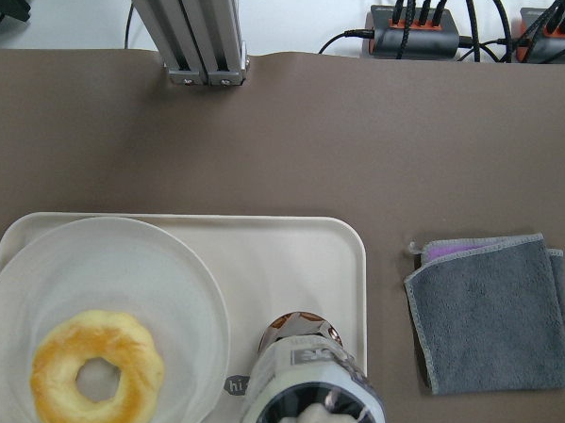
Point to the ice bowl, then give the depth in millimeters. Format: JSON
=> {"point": null, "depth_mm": null}
